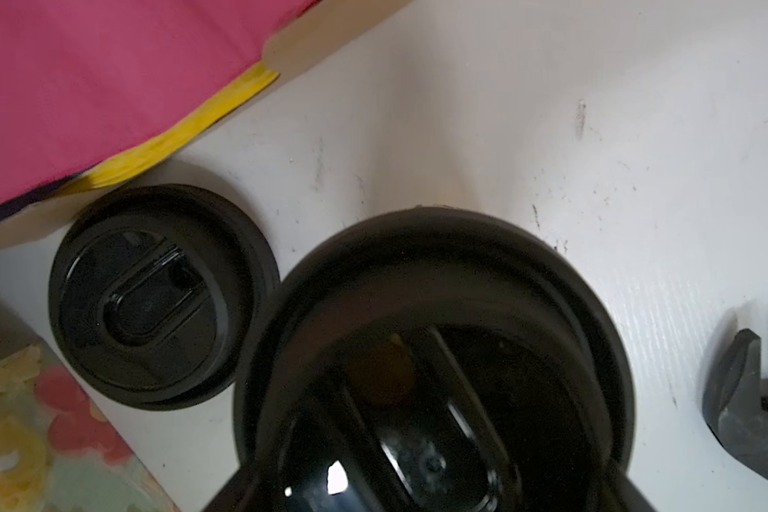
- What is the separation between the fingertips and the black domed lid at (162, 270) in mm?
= 137
